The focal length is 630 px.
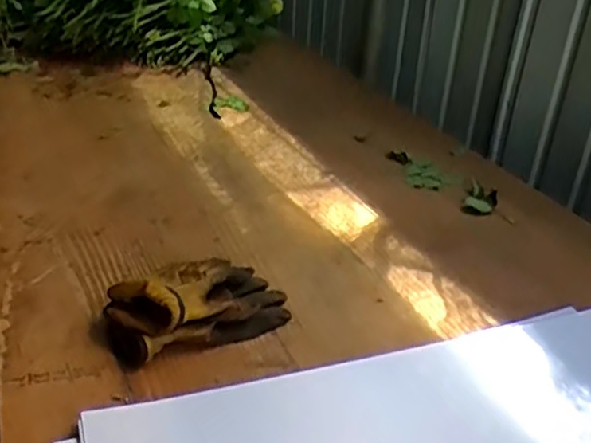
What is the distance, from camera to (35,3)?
141.8cm

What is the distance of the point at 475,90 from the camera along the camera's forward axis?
1.454 m

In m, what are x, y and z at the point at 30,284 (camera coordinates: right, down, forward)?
(-0.327, 0.077, 0.773)

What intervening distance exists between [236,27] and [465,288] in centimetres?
104.0

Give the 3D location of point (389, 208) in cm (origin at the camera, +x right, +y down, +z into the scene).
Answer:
(15.4, -2.2, 102.8)

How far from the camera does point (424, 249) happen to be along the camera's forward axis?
0.917 meters

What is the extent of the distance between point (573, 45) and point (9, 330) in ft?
3.590

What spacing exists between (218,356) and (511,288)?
0.414 metres

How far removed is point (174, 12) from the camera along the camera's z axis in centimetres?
146.2

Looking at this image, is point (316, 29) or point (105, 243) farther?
point (316, 29)

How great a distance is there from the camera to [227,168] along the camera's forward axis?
109.6 centimetres

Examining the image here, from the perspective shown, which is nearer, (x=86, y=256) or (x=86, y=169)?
(x=86, y=256)

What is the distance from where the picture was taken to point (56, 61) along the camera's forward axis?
141.5 cm

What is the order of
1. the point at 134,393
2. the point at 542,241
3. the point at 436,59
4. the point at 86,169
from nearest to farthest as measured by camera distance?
the point at 134,393 → the point at 542,241 → the point at 86,169 → the point at 436,59

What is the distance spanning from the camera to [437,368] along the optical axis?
0.656m

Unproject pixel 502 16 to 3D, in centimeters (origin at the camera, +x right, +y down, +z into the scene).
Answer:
(43.8, -43.3, 132.0)

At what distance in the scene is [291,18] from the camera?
2.106 metres

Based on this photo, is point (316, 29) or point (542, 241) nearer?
point (542, 241)

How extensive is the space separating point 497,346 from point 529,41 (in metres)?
0.798

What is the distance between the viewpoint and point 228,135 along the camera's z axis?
1.206m

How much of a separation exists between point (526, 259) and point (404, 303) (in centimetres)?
22.5

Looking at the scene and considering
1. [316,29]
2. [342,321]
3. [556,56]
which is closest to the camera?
[342,321]

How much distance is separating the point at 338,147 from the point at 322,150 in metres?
0.039
